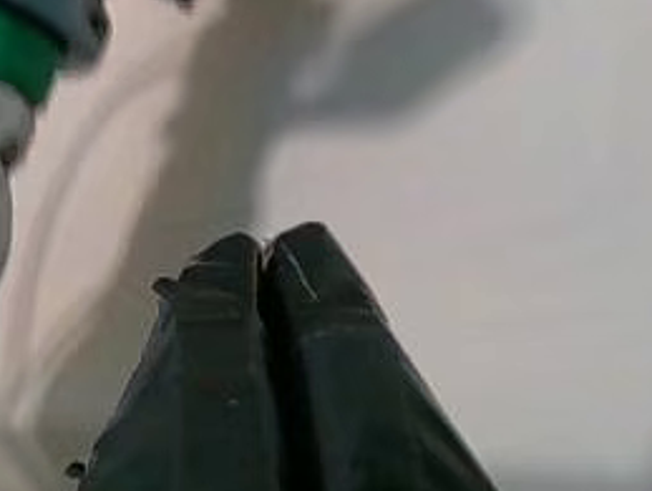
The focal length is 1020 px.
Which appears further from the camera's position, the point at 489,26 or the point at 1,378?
the point at 1,378

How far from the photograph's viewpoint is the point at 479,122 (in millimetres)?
245

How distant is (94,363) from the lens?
0.305 m

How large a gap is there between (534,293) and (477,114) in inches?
1.92

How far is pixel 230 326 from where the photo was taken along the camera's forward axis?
81 mm

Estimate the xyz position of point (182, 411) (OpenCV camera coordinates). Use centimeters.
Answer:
(-1.0, 1.2, 7.2)

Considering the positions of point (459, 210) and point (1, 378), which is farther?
point (1, 378)

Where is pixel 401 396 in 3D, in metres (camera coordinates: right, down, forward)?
(0.005, 0.011, 0.077)

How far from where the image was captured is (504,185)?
0.234 m

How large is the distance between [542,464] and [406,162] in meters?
0.077

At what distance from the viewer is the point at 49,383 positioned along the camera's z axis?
319mm

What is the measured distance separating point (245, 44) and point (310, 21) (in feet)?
0.084

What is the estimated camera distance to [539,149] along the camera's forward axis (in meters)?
0.232

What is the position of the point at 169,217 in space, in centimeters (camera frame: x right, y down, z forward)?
(-4.7, -0.8, 30.5)

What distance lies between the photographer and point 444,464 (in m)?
0.073

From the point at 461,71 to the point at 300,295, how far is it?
17.6 cm

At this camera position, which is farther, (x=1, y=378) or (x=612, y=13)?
(x=1, y=378)

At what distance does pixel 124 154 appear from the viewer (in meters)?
0.335

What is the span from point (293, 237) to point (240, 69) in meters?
0.217

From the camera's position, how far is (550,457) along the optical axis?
0.216 metres
